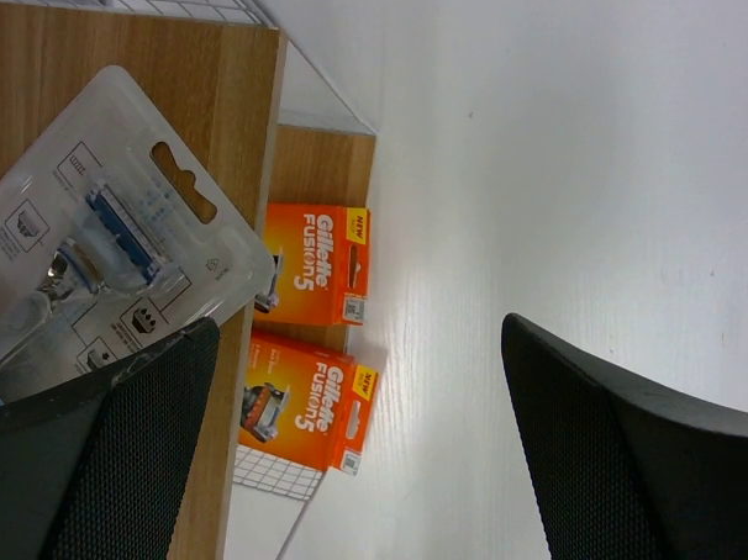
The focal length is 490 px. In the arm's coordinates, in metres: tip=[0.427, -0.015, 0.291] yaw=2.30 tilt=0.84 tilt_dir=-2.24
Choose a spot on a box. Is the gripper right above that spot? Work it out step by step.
Box: at (316, 242)
Going straight down, the gripper lands at: (418, 268)
Offset right in the picture ≈ -0.080 m
Offset up in the picture ≈ 0.023 m
Picture right, in the arm's axes = (cos(yaw), sin(yaw)) = (cos(2.30), sin(2.30)) = (-0.666, 0.746)
Picture up, in the arm's axes = (-sin(yaw), cos(yaw)) = (-0.746, -0.666)
Move = offset right · picture right + offset up · picture up = -0.080 · (-0.666, 0.746) + 0.023 · (-0.746, -0.666) = (0.036, -0.075) m
Goal = tip + move = (0.427, -0.015) + (0.036, -0.075) = (0.463, -0.090) m
Length of the move = √(0.036² + (-0.075)²) = 0.083 m
Lined up (within 0.02 m)? 0.083 ≥ 0.02, so no
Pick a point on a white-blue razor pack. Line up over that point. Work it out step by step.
White-blue razor pack: at (88, 260)
Going straight down, the gripper lands at: (418, 268)
Offset right in the picture ≈ -0.109 m
Offset up in the picture ≈ 0.019 m
Picture right, in the arm's axes = (cos(yaw), sin(yaw)) = (cos(2.30), sin(2.30)) = (-0.666, 0.746)
Picture up, in the arm's axes = (-sin(yaw), cos(yaw)) = (-0.746, -0.666)
Move = offset right · picture right + offset up · picture up = -0.109 · (-0.666, 0.746) + 0.019 · (-0.746, -0.666) = (0.058, -0.094) m
Goal = tip + move = (0.427, -0.015) + (0.058, -0.094) = (0.485, -0.109) m
Length of the move = √(0.058² + (-0.094)²) = 0.110 m
Lined up before moving (within 0.02 m)? 0.110 ≥ 0.02, so no
